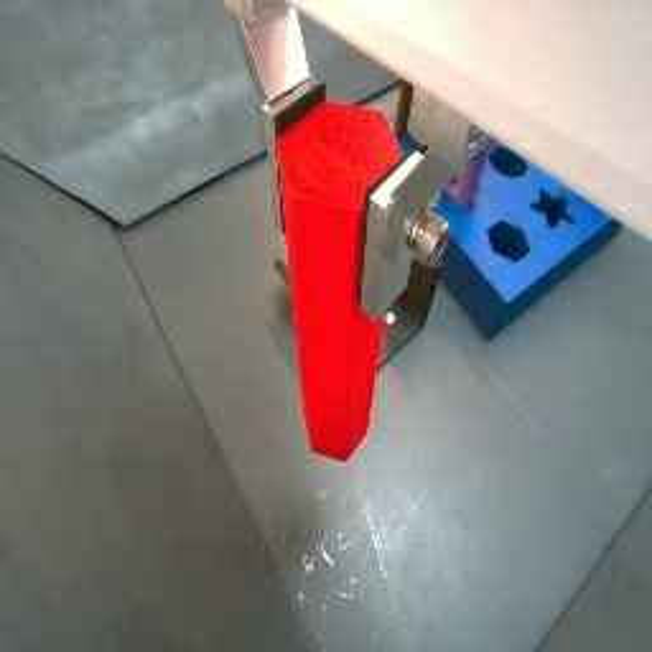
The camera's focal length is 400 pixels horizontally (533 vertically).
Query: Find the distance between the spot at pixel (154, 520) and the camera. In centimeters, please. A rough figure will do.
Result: 26 cm.
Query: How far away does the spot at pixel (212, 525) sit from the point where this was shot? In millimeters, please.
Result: 291 mm.
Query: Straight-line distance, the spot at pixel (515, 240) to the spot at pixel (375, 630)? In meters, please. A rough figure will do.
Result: 0.32 m.
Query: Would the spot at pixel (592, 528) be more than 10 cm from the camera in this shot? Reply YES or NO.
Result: YES.
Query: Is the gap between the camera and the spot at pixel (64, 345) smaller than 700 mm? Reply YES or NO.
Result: YES.
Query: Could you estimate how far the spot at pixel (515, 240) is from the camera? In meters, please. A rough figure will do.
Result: 0.42 m.
